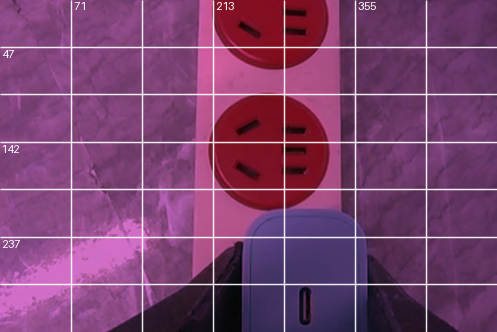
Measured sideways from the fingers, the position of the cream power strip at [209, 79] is 3.0 centimeters to the left.
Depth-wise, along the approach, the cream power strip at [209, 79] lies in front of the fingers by 5.0 centimeters.
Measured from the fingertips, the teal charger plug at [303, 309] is 2.9 centimeters away.
